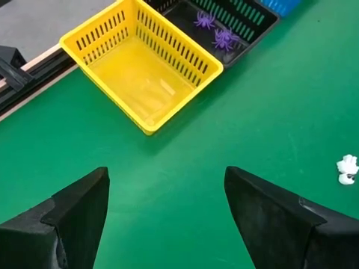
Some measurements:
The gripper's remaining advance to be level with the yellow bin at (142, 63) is 23.3 centimeters.
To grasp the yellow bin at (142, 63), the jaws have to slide left.
